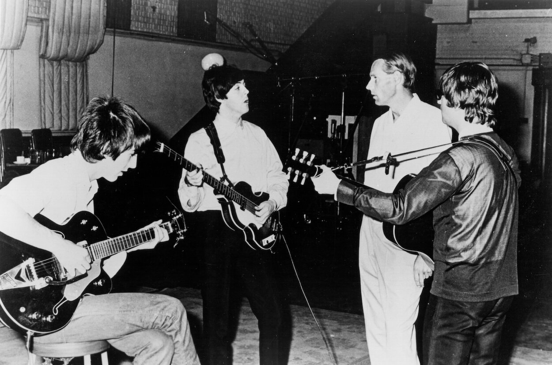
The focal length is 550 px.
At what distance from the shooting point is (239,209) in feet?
11.0

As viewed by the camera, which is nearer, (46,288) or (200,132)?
(46,288)

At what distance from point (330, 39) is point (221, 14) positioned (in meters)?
2.40

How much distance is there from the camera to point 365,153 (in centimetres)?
774

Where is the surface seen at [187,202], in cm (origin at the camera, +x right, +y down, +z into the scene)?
(-53, 12, 329)

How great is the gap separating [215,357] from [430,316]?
1337 mm

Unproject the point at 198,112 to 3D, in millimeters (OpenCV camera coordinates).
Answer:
(-1420, -1280, 10062)

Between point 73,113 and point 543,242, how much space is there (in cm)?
714

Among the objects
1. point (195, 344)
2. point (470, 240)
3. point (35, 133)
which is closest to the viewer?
point (470, 240)

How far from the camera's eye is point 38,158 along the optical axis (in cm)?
660

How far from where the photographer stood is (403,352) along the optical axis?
3137mm

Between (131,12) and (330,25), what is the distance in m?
3.32

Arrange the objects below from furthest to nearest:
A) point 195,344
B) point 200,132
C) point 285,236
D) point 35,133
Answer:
point 285,236 → point 35,133 → point 195,344 → point 200,132

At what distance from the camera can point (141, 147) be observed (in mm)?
2721

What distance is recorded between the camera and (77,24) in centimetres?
789

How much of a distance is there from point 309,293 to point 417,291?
262 cm

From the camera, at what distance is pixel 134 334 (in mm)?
2574

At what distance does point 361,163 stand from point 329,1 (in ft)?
36.1

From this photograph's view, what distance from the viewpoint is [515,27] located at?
11164 millimetres

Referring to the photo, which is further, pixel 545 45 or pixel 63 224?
pixel 545 45

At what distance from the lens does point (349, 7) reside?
9422mm

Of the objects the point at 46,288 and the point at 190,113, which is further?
the point at 190,113

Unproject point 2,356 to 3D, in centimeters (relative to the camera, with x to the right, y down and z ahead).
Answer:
(-197, 125, 397)
